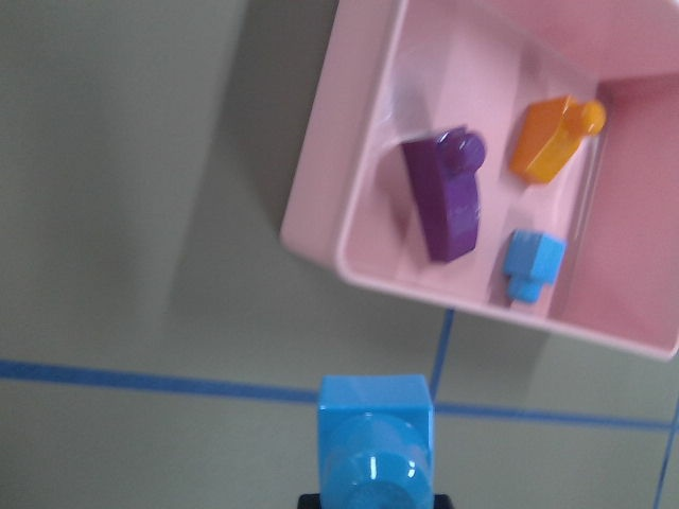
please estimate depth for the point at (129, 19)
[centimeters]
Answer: About 27.2 cm
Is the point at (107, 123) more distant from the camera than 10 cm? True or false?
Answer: True
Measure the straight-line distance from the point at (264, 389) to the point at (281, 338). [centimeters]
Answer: About 3.6 cm
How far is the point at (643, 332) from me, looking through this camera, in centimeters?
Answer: About 40.8 cm
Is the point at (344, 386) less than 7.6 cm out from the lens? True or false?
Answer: False
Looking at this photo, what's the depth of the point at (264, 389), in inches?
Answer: About 13.1 in
